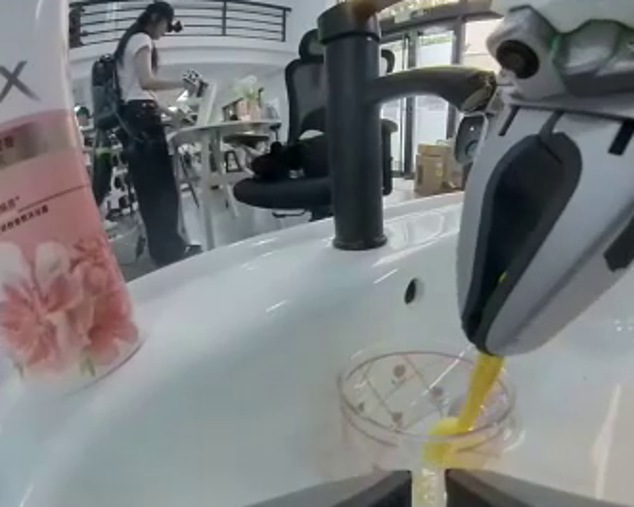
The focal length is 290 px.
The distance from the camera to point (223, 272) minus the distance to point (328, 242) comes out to -1.6 in.
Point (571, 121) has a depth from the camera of 3.3 in.
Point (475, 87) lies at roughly 5.8 in from the camera.
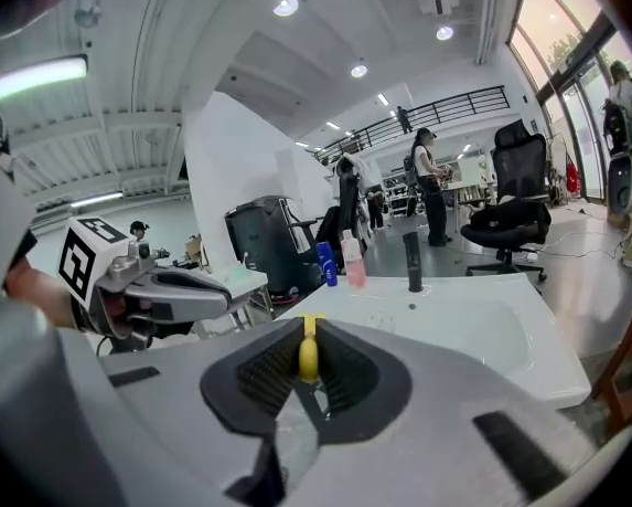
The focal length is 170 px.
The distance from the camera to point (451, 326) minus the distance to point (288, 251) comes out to -50.6 in.
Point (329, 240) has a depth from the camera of 53.2 in.
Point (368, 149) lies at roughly 197.1 in from the camera.
